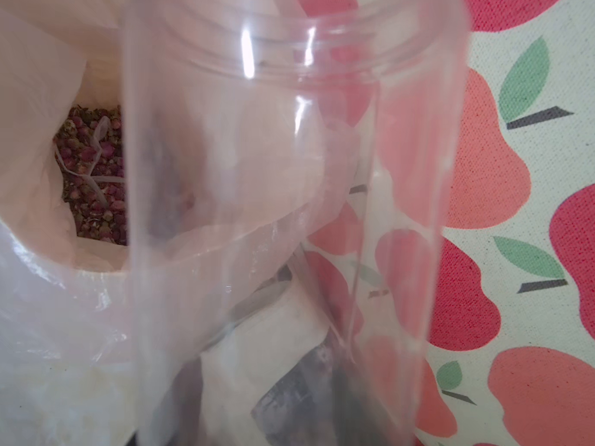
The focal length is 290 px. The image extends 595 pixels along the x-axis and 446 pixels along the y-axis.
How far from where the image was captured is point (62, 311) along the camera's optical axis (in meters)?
0.126

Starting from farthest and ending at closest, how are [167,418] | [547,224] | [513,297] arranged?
1. [513,297]
2. [547,224]
3. [167,418]

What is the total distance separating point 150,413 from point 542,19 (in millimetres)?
531

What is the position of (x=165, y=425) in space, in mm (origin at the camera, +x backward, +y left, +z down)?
(-65, 30, 43)

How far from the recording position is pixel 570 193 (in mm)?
327

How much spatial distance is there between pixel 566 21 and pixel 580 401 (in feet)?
1.322

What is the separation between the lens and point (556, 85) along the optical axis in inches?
11.73

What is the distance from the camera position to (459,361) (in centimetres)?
48.4

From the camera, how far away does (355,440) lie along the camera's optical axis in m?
0.075

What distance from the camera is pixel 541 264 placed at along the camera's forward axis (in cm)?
36.8

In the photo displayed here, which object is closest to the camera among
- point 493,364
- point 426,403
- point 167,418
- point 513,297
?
point 167,418

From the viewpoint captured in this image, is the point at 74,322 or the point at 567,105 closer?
the point at 74,322

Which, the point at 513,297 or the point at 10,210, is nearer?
the point at 10,210

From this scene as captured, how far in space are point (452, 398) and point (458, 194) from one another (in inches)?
13.15

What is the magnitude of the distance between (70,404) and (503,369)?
549 millimetres

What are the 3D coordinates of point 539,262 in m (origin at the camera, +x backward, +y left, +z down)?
(-0.368, -0.274, 0.041)

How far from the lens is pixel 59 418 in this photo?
28.6 centimetres

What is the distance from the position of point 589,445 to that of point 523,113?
0.399m

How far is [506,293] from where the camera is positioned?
0.403 metres

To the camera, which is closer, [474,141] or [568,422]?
[474,141]

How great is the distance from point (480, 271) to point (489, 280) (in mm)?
14

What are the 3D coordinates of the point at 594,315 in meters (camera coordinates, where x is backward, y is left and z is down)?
(-0.359, -0.318, 0.093)

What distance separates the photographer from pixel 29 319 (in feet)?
0.419
